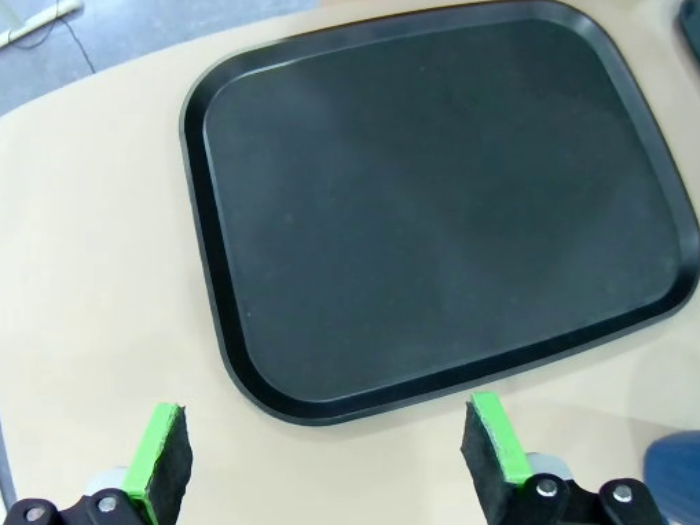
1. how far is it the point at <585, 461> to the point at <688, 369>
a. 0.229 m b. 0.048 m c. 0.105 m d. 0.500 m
c
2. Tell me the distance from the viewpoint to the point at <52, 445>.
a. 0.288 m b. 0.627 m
a
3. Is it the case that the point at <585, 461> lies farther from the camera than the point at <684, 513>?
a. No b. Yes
b
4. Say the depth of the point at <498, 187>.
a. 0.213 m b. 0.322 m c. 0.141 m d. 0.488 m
b
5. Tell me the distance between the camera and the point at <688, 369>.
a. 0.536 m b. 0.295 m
b
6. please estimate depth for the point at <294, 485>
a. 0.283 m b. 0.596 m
a
